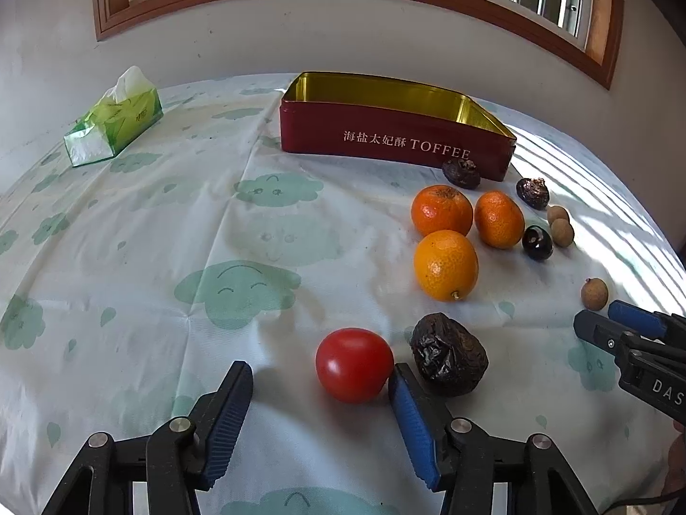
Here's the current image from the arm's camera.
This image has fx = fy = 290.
If the wrinkled dark brown round fruit at pixel (451, 358) were dragged vertically to the bottom of the photo, would the bottom-left quarter contain it?
no
If someone accidentally deleted half the image and the wrinkled dark brown round fruit at pixel (451, 358) vanished, which half went, left or right?
right
